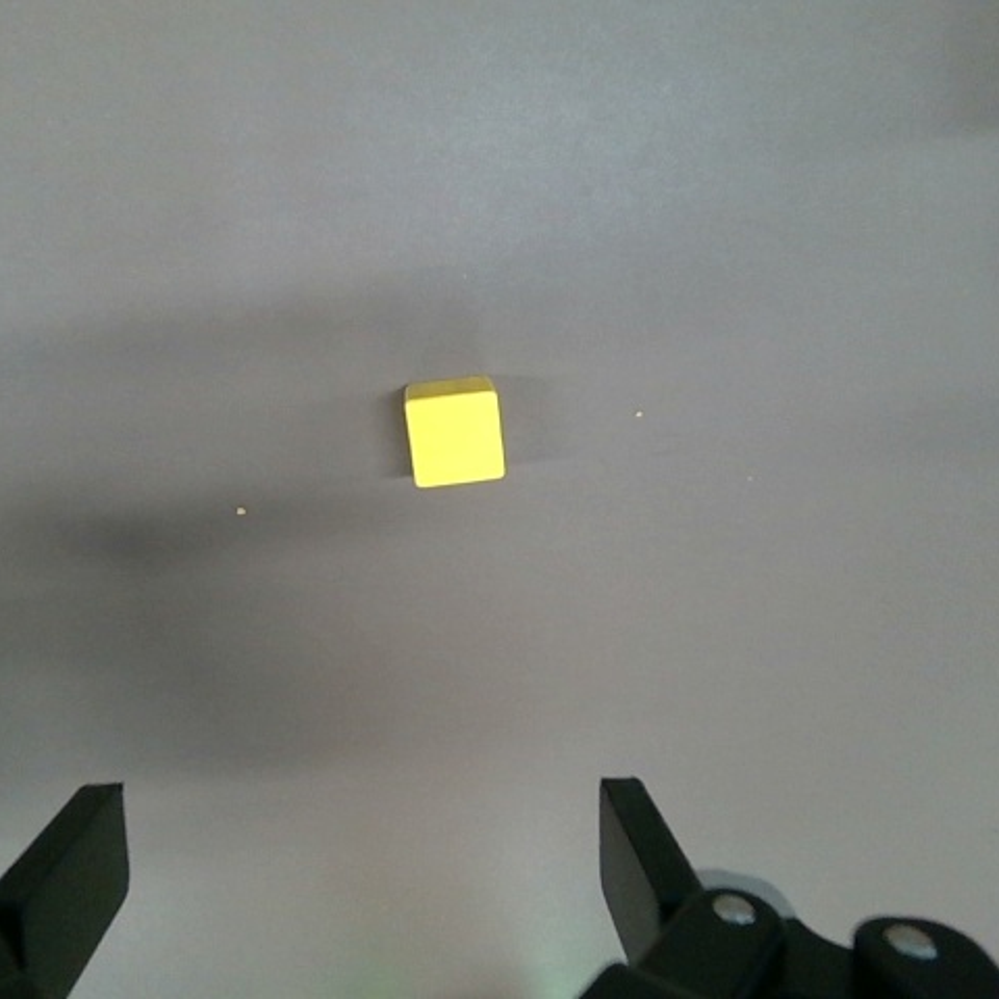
Question: Distance the end effector must still advance to draw even with the yellow block?
A. 0.571 m
B. 0.281 m
C. 0.138 m
D. 0.068 m
Answer: B

Question: how much sideways and how much vertical for the gripper to target the yellow block
A. 0.035 m right / 0.063 m down
B. 0.035 m left / 0.063 m up
C. 0.035 m right / 0.063 m up
D. 0.035 m left / 0.063 m down
Answer: C

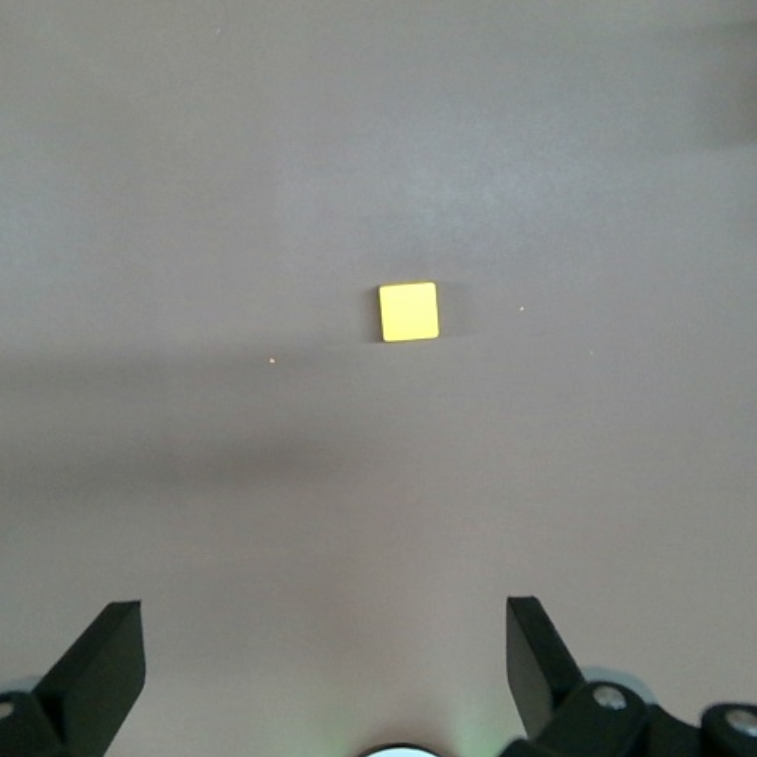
Question: Distance the end effector must still advance to draw even with the yellow block?
A. 0.251 m
B. 0.649 m
C. 0.403 m
Answer: C

Question: how much sideways and how much vertical for the gripper to target the yellow block
A. 0.050 m left / 0.087 m up
B. 0.050 m right / 0.087 m up
C. 0.050 m left / 0.087 m down
D. 0.050 m right / 0.087 m down
Answer: B

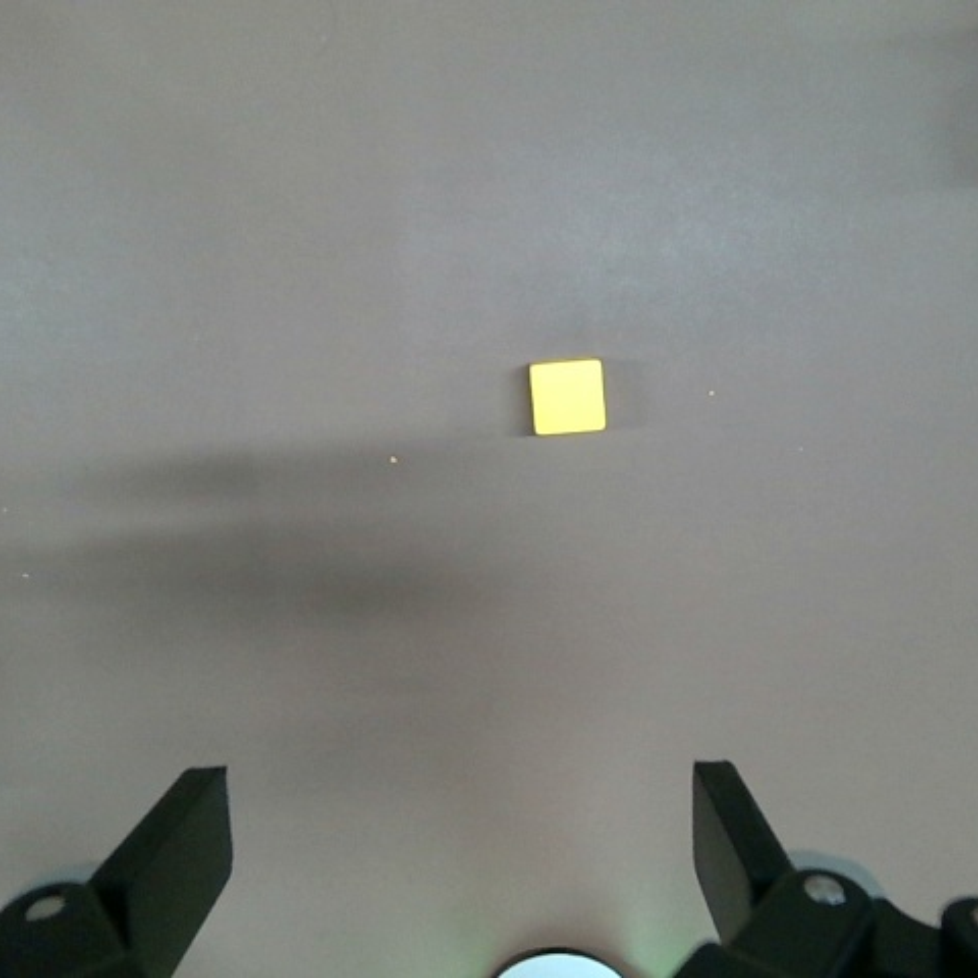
Question: Distance the end effector must still advance to draw even with the yellow block?
A. 0.134 m
B. 0.279 m
C. 0.402 m
D. 0.193 m
Answer: C

Question: how much sideways and how much vertical for the gripper to target the yellow block
A. 0.050 m right / 0.088 m down
B. 0.050 m right / 0.088 m up
C. 0.050 m left / 0.088 m down
D. 0.050 m left / 0.088 m up
Answer: B

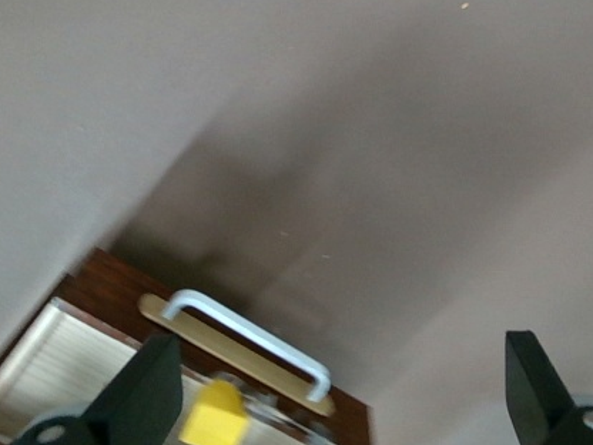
Question: Distance the end effector must still advance to draw even with the yellow block at [217, 418]?
A. 1.252 m
B. 0.606 m
C. 0.142 m
D. 0.294 m
Answer: D

Question: how much sideways and how much vertical for the gripper to target the yellow block at [217, 418]
A. 0.130 m right / 0.218 m up
B. 0.130 m right / 0.218 m down
C. 0.130 m left / 0.218 m up
D. 0.130 m left / 0.218 m down
Answer: D

